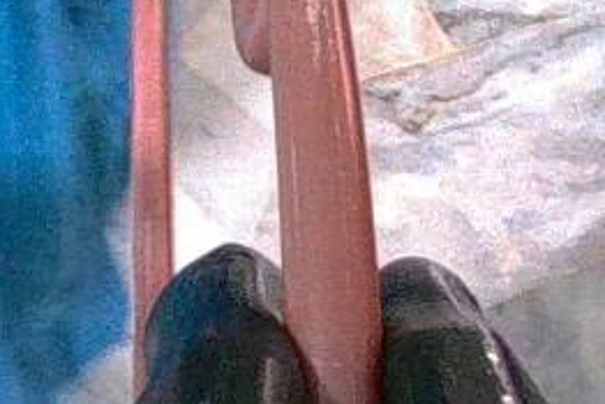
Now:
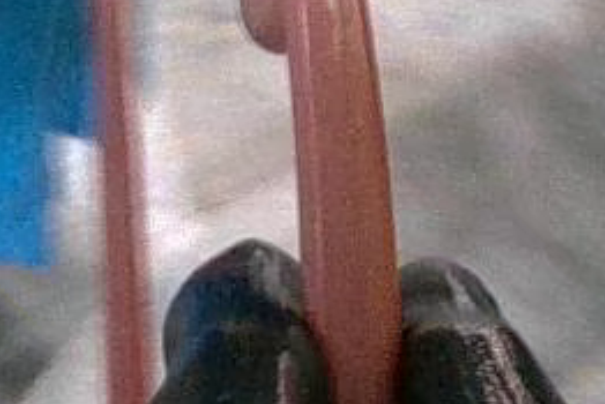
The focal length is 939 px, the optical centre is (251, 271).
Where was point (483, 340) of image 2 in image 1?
on the gripper
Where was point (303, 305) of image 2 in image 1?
on the gripper
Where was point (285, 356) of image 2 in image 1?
on the gripper
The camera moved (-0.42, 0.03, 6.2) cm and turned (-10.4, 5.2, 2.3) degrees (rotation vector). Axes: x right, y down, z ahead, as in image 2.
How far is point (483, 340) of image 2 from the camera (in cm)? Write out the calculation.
Match in image 1: it moves with the camera, so can't triangulate
Estimated depth ~ 7.4 cm
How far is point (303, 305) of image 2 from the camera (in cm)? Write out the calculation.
Match in image 1: it moves with the camera, so can't triangulate
Estimated depth ~ 7.7 cm
